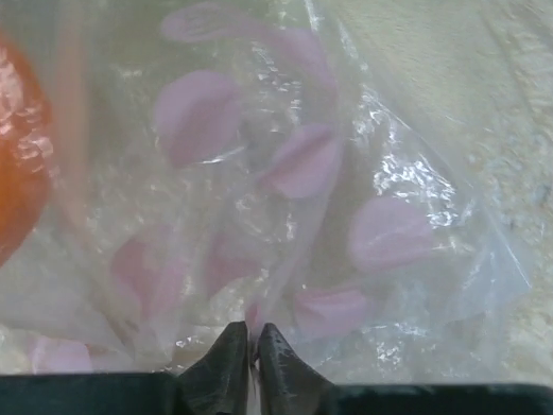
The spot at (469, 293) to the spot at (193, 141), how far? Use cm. 12.4
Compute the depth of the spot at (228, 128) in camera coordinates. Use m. 0.181
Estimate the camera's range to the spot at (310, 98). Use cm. 18.0
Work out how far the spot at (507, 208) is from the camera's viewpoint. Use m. 0.181
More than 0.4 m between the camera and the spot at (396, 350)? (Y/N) N
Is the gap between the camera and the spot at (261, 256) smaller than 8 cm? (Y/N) N
